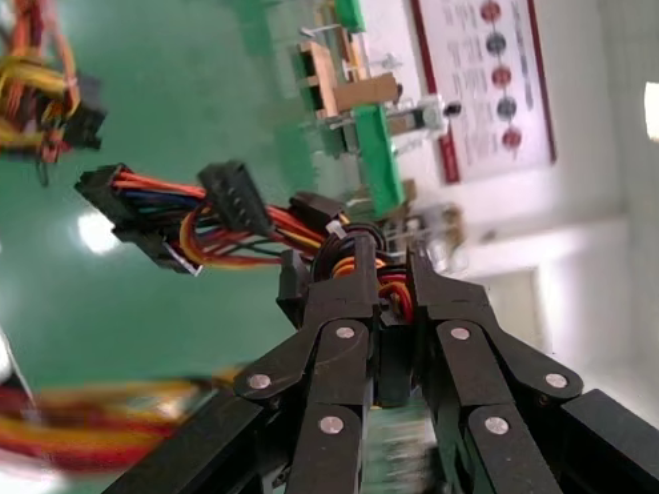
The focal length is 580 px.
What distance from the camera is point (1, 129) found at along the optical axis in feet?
1.108

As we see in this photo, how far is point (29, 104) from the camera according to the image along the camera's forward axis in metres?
0.343

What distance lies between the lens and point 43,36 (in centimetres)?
33.9

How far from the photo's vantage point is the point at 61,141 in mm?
353

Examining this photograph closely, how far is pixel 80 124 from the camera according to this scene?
1.160 ft
